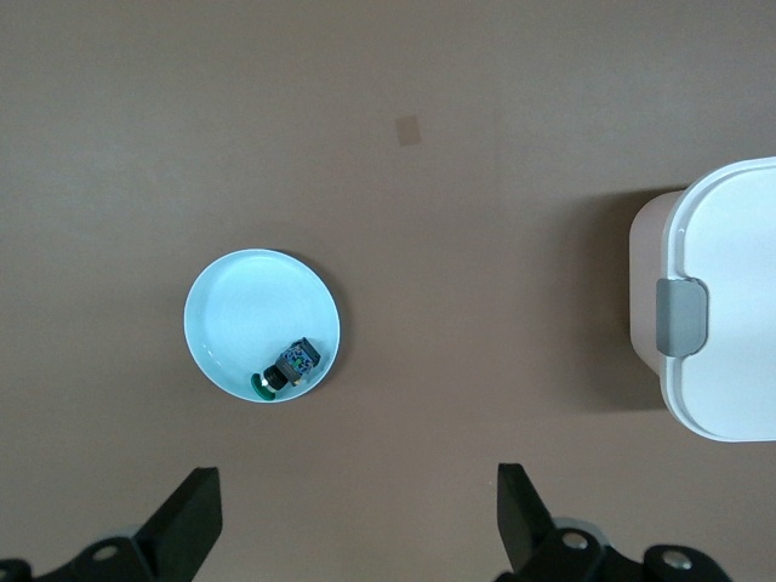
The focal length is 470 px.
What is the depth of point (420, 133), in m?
0.512
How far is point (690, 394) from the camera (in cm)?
38.4
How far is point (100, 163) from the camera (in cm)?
54.3
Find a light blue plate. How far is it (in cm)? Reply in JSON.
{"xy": [257, 300], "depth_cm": 55.9}
